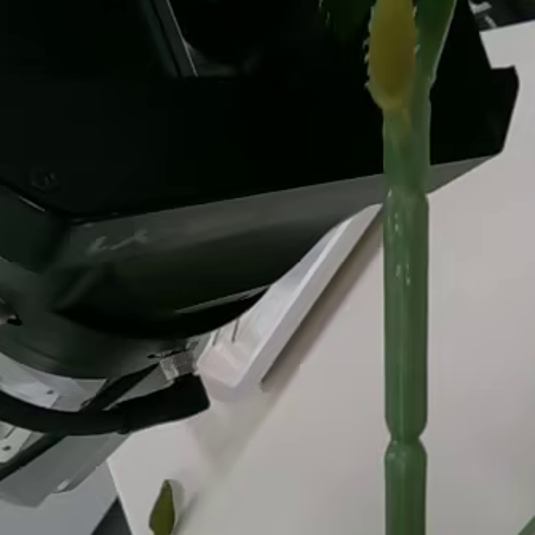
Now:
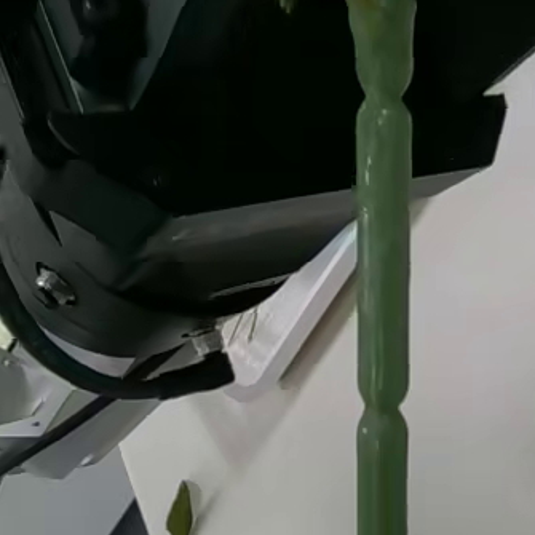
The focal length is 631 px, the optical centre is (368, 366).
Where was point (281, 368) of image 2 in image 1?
[263, 369]
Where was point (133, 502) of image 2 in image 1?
[116, 500]
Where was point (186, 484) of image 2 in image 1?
[168, 483]
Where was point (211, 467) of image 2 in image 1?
[193, 466]
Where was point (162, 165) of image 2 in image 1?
moved
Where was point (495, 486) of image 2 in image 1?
[467, 485]
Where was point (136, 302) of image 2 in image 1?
moved
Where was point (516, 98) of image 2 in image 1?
hidden
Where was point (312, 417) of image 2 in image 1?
[292, 418]
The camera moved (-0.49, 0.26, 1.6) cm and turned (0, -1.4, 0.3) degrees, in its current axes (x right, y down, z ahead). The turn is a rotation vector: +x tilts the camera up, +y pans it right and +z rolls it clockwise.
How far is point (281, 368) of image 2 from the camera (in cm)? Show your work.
Match in image 1: (263, 369)
Lens distortion: small
With the camera's turn undone = (263, 369) rotated by (0, 1.4, -0.3) degrees = (279, 369)
Disparity in x = 279 − 281 = -2 px, too small to triangulate
Estimated depth ≈ 64.8 cm
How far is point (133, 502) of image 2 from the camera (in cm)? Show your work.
Match in image 1: (116, 500)
Lens distortion: small
With the camera's turn undone = (116, 500) rotated by (0, 1.4, -0.3) degrees = (134, 500)
Disparity in y = 500 − 502 = -2 px, too small to triangulate
Estimated depth ≈ 260.4 cm
